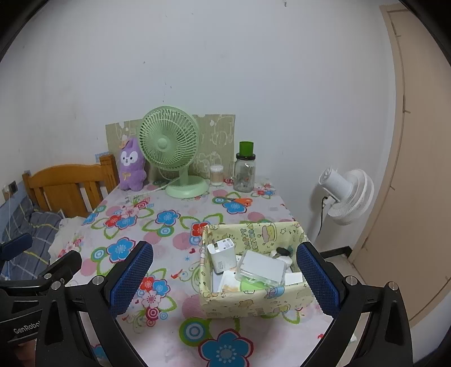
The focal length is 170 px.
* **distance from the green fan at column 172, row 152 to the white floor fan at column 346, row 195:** 732 millimeters
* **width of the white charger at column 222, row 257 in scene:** 44 millimeters
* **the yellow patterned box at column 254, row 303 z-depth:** 204 millimeters
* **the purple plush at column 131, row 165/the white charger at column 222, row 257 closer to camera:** the white charger
